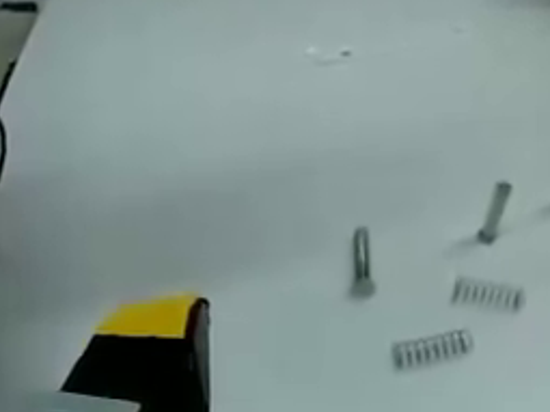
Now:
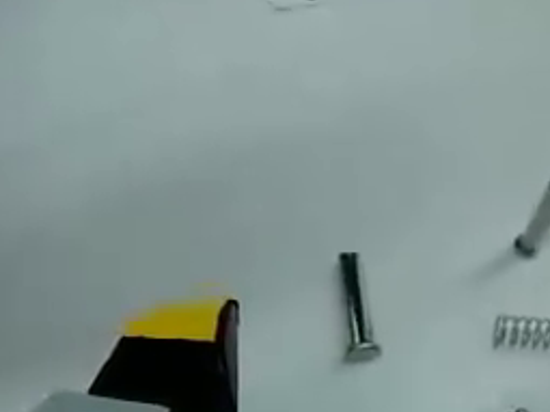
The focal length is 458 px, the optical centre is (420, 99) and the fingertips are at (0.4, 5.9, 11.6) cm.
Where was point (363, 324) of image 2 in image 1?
[366, 270]
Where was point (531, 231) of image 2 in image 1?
[489, 225]
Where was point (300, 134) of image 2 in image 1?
[332, 154]
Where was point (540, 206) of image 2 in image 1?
[491, 205]
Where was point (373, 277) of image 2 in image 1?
[376, 243]
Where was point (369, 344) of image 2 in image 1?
[369, 280]
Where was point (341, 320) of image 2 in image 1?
[351, 269]
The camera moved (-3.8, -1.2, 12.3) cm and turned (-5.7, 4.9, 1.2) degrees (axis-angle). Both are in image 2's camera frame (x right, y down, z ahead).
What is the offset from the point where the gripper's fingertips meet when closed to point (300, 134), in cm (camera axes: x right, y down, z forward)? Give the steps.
In image 1: (332, 154)
Lens distortion: small
Without the rotation = (332, 154) rotated by (5.7, -4.9, -1.2) degrees = (292, 111)
Shift in y = 111 - 134 = -23 px
Pixels from centre = 111 - 99 = 12 px
Depth = (focal length * move down - pixels from centre * move ahead) / shift = (458 * (-1.2) - 12 * 12.3) / (-23) = (-549.6 - 147.6) / (-23) = -697.2 / (-23) = 30.3 cm
Right of the camera ≈ -8.1 cm
Down from the camera ≈ 2.4 cm
Offset = (right, down, depth) - fingertips = (-8.1, 2.4, 30.3) - (0.4, 5.9, 11.6) = (-8.5, -3.5, 18.7) cm
Between the fingers? no
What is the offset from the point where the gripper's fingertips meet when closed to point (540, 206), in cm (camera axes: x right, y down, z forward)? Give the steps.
In image 1: (491, 205)
Lens distortion: small
Without the rotation = (491, 205) rotated by (5.7, -4.9, -1.2) degrees = (452, 156)
Shift in x = 452 - 540 = -88 px
Pixels from centre = 452 - 420 = 32 px
Depth = (focal length * move right - pixels from centre * move ahead) / shift = (458 * (-3.8) - 32 * 12.3) / (-88) = (-1740.4 - 393.6) / (-88) = -2134 / (-88) = 24.2 cm
Right of the camera ≈ 6.6 cm
Down from the camera ≈ 5.9 cm
Offset = (right, down, depth) - fingertips = (6.6, 5.9, 24.2) - (0.4, 5.9, 11.6) = (6.2, 0.0, 12.6) cm
Between the fingers? no
